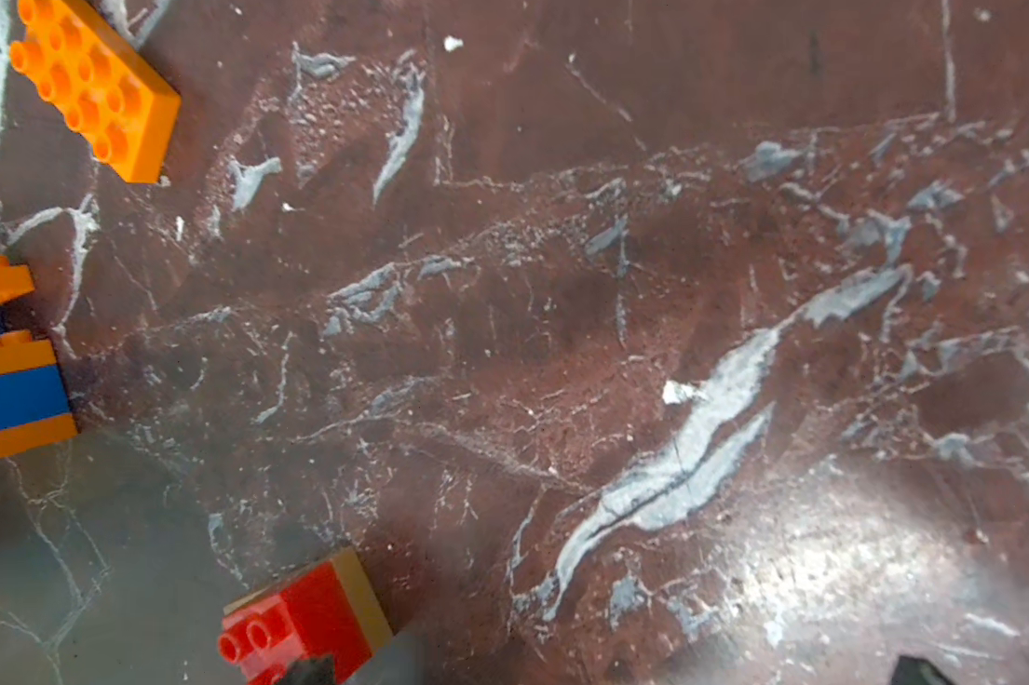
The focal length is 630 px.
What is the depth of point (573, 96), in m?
0.152
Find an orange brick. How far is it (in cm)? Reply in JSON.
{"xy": [115, 102], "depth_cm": 19.7}
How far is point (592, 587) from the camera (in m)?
0.174
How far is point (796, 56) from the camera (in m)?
0.131
